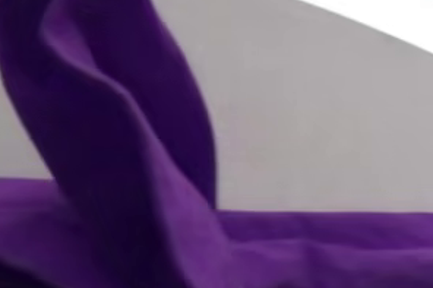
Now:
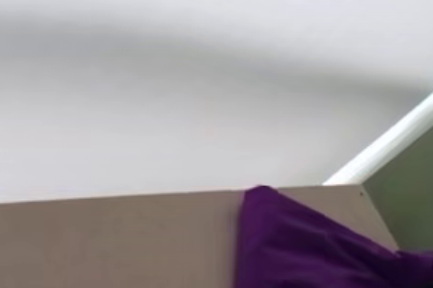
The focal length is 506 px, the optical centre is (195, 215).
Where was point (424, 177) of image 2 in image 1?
out of view
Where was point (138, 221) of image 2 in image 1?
out of view
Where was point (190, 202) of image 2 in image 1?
out of view
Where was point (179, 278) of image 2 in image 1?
out of view
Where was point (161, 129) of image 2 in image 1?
out of view
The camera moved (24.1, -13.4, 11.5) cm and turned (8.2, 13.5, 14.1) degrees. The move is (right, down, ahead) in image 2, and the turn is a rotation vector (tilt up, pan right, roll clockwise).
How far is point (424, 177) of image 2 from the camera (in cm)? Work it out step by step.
Match in image 1: out of view, so can't triangulate
Estimated depth: about 173.2 cm
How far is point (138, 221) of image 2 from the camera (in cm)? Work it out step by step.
Match in image 1: out of view, so can't triangulate
Estimated depth: about 49.9 cm
